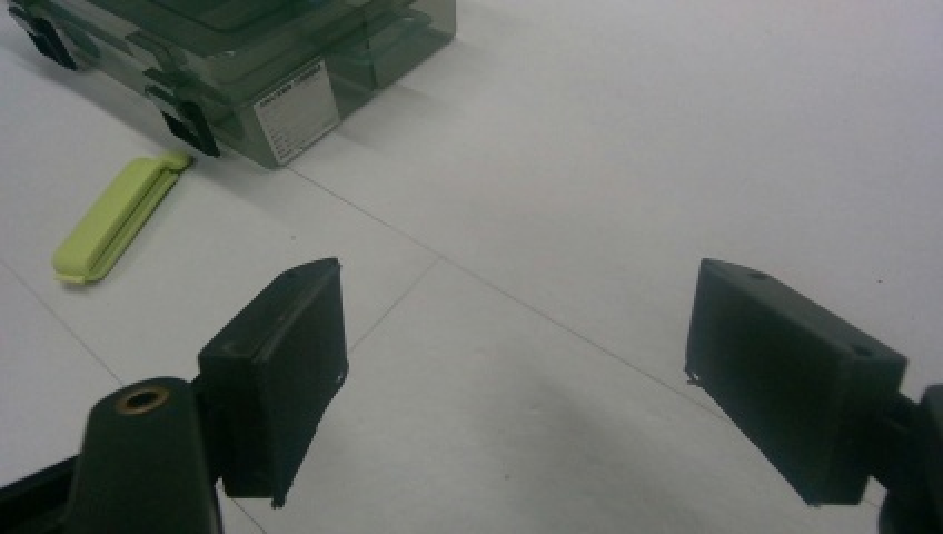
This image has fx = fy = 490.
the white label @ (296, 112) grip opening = 3.3 centimeters
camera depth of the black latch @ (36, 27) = 22.5 centimeters
